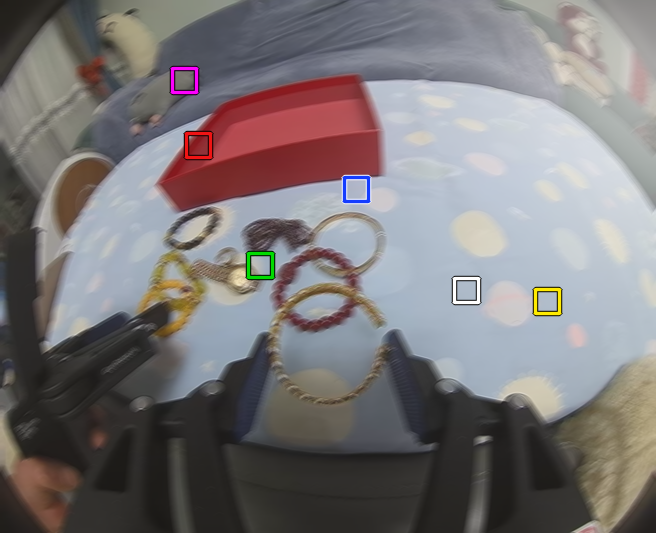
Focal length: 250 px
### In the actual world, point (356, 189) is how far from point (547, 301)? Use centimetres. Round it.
19 cm

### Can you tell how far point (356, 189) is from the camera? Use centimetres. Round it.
22 cm

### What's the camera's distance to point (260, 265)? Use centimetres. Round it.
20 cm

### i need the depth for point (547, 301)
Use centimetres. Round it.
13 cm

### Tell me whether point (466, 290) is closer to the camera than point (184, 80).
yes

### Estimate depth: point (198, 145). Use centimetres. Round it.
29 cm

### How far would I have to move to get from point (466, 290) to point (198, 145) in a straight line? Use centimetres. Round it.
36 cm

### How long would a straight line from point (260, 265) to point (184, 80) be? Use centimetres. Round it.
137 cm

